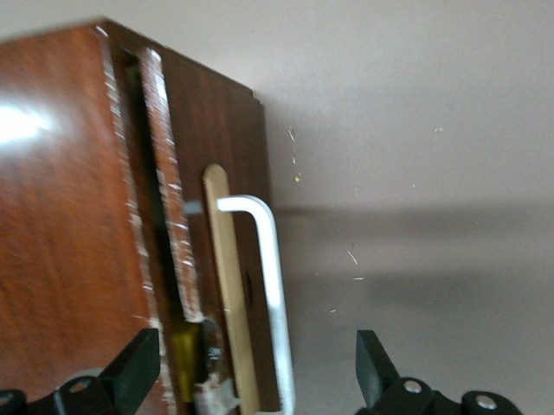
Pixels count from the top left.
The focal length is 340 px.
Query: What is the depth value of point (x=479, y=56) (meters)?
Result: 0.290 meters
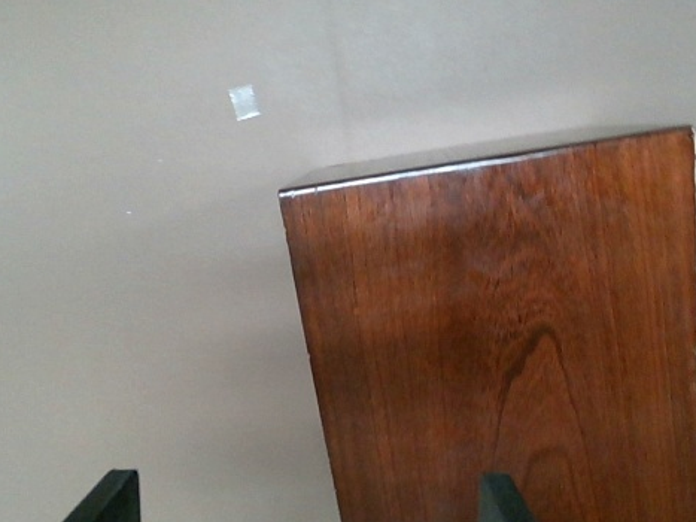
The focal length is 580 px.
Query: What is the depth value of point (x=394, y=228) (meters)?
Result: 0.369 meters
